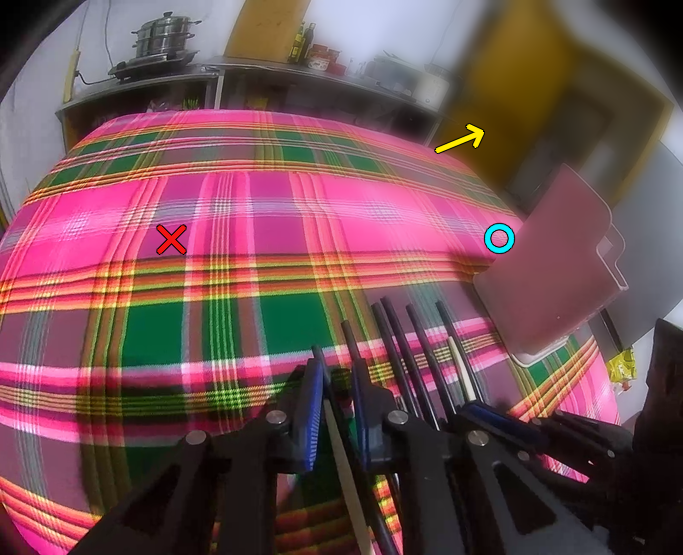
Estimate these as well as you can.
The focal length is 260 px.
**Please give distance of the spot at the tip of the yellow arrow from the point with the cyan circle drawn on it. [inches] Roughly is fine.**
~56 inches

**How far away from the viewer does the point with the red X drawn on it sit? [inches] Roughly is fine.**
I'd estimate 6 inches.

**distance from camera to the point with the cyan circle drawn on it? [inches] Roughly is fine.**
Its depth is about 12 inches.

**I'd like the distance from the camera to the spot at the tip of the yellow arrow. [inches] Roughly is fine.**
About 46 inches from the camera.

